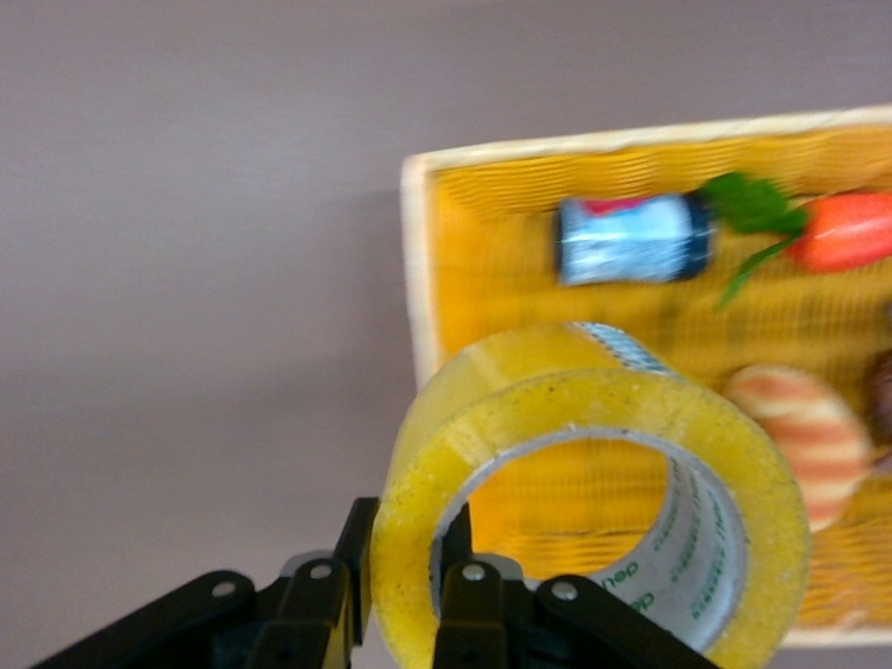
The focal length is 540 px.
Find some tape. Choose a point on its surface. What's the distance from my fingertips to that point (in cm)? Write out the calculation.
Where the fingertips would meet: pixel (413, 533), depth ≈ 16.4 cm
Tape: pixel (540, 424), depth ≈ 12.4 cm
Forward = object depth − fingertip depth = 12.4 − 16.4 = -4.0 cm
Right of the fingertips ≈ 3.2 cm
Down from the fingertips ≈ -4.0 cm
Total distance = √(forward² + right² + down²) = √((-4.0)² + 3.2² + (-4.0)²) = 6.5 cm
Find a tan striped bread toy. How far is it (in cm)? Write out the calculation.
Pixel: (813, 425)
Edges: (766, 365), (849, 496)
Apparent size = √((849 − 766)² + (496 − 365)²) = 155 px
Actual size ≈ 9.0 cm
Distance from the camera = focal length × actual size ÷ apparent size = 540 × 9.0 ÷ 155 = 31.4 cm
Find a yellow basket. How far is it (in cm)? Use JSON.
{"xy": [478, 202], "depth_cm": 30.0}
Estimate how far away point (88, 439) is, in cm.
37.1
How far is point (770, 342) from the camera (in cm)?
33.7
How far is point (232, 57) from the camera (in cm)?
31.9
